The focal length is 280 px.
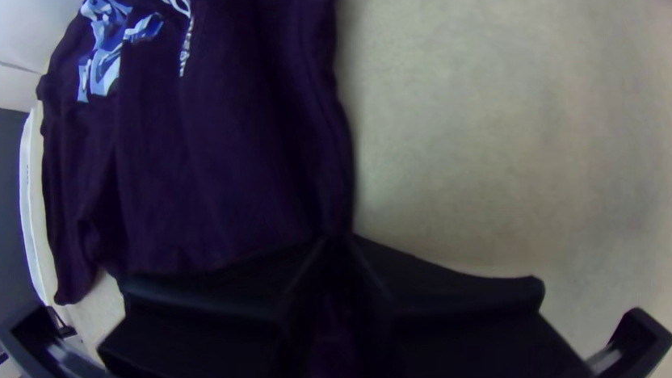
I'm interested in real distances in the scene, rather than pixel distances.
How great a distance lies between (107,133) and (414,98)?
0.736ft

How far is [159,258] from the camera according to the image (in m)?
0.150

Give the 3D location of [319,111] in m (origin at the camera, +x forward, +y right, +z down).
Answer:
(0.112, -0.007, -0.032)

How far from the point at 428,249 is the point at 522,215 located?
0.141 ft

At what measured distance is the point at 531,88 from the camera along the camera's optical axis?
91 millimetres

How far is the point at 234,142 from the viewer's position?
11.3 cm

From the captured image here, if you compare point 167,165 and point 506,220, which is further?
point 167,165

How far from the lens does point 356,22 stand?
113 millimetres

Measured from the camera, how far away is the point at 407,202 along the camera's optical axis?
111 millimetres

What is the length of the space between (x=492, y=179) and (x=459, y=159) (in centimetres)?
1.6

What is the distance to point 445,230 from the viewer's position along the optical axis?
0.349 ft

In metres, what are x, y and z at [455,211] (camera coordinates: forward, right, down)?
(0.105, 0.048, 0.010)

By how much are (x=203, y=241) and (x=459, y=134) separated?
13.8 centimetres

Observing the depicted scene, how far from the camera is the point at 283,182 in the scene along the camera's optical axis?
0.114 meters

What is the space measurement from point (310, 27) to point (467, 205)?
0.102 m

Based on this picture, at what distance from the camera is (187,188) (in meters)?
0.141

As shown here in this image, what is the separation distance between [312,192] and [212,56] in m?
0.081

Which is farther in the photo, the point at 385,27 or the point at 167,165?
the point at 167,165

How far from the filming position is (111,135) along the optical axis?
0.161 m

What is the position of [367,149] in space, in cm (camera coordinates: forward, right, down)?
(11.5, 1.3, -1.7)
